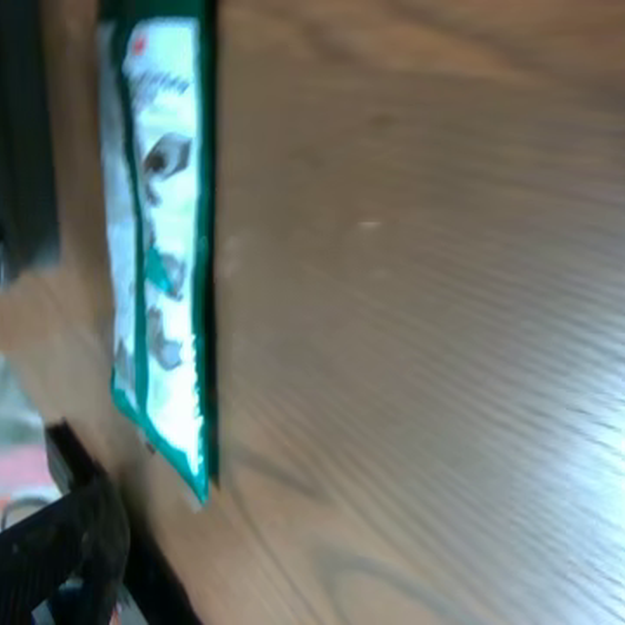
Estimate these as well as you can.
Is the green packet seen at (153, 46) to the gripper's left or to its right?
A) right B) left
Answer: B
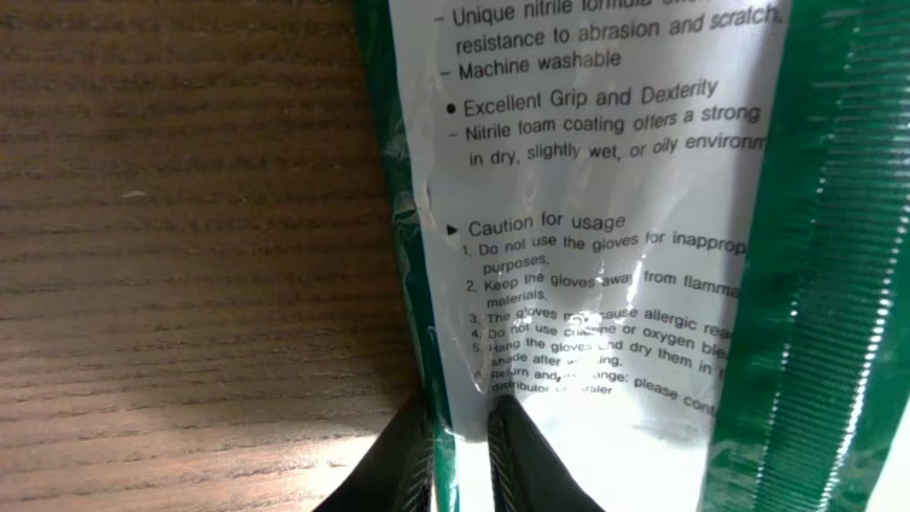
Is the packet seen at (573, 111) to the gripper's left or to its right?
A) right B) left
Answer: A
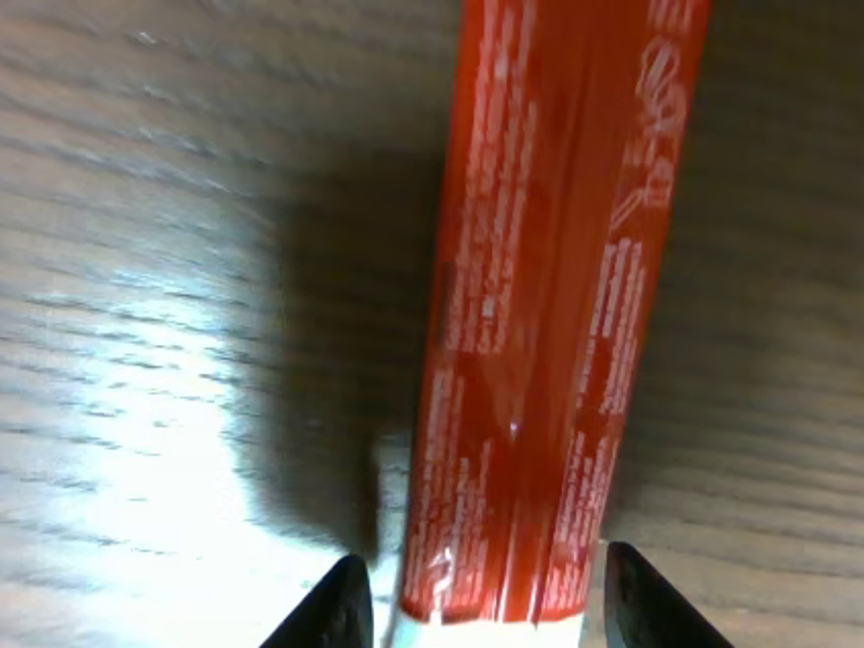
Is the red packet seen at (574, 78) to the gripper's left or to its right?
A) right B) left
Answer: A
